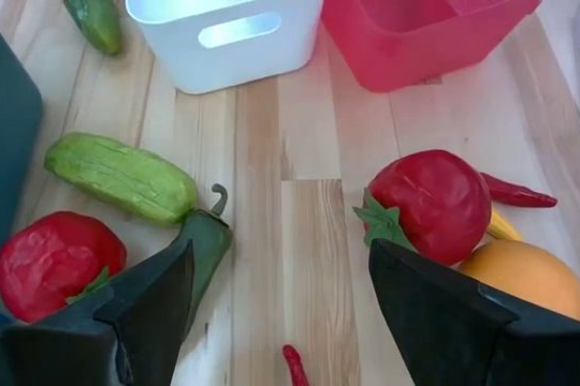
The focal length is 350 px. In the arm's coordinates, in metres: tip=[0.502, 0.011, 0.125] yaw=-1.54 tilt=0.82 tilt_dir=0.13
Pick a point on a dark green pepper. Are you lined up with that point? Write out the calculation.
Dark green pepper: at (202, 247)
Where the gripper would land if lowered vertically: (286, 314)
Gap right in the image ≈ -0.049 m
Gap up in the image ≈ 0.036 m
Image right, in the arm's axes = (cos(yaw), sin(yaw)) = (cos(-1.54), sin(-1.54)) = (0.031, -1.000)
Image up, in the arm's axes = (-sin(yaw), cos(yaw)) = (1.000, 0.031)
Move = gap right × image right + gap up × image up = -0.049 × (0.031, -1.000) + 0.036 × (1.000, 0.031) = (0.034, 0.050) m
Goal = tip + move = (0.502, 0.011) + (0.034, 0.050) = (0.536, 0.061) m
Length of the move = √(0.034² + 0.050²) = 0.060 m
Lined up (within 0.02 m)? 0.060 ≥ 0.02, so no
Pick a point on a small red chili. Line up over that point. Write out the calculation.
Small red chili: at (295, 365)
Where the gripper would land if lowered vertically: (286, 314)
Gap right in the image ≈ 0.004 m
Gap up in the image ≈ -0.029 m
Image right, in the arm's axes = (cos(yaw), sin(yaw)) = (cos(-1.54), sin(-1.54)) = (0.031, -1.000)
Image up, in the arm's axes = (-sin(yaw), cos(yaw)) = (1.000, 0.031)
Move = gap right × image right + gap up × image up = 0.004 × (0.031, -1.000) + (-0.029) × (1.000, 0.031) = (-0.029, -0.005) m
Goal = tip + move = (0.502, 0.011) + (-0.029, -0.005) = (0.473, 0.006) m
Length of the move = √((-0.029)² + (-0.005)²) = 0.029 m
Lined up already (within 0.02 m)? 0.029 ≥ 0.02, so no
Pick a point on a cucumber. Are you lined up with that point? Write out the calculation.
Cucumber: at (118, 177)
Where the gripper would land if lowered vertically: (286, 314)
Gap right in the image ≈ -0.105 m
Gap up in the image ≈ 0.080 m
Image right, in the arm's axes = (cos(yaw), sin(yaw)) = (cos(-1.54), sin(-1.54)) = (0.031, -1.000)
Image up, in the arm's axes = (-sin(yaw), cos(yaw)) = (1.000, 0.031)
Move = gap right × image right + gap up × image up = -0.105 × (0.031, -1.000) + 0.080 × (1.000, 0.031) = (0.077, 0.107) m
Goal = tip + move = (0.502, 0.011) + (0.077, 0.107) = (0.579, 0.118) m
Length of the move = √(0.077² + 0.107²) = 0.132 m
Lined up (within 0.02 m)? 0.132 ≥ 0.02, so no
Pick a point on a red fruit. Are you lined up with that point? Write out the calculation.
Red fruit: at (59, 263)
Where the gripper would land if lowered vertically: (286, 314)
Gap right in the image ≈ -0.119 m
Gap up in the image ≈ 0.020 m
Image right, in the arm's axes = (cos(yaw), sin(yaw)) = (cos(-1.54), sin(-1.54)) = (0.031, -1.000)
Image up, in the arm's axes = (-sin(yaw), cos(yaw)) = (1.000, 0.031)
Move = gap right × image right + gap up × image up = -0.119 × (0.031, -1.000) + 0.020 × (1.000, 0.031) = (0.016, 0.120) m
Goal = tip + move = (0.502, 0.011) + (0.016, 0.120) = (0.518, 0.131) m
Length of the move = √(0.016² + 0.120²) = 0.121 m
Lined up (within 0.02 m)? 0.121 ≥ 0.02, so no
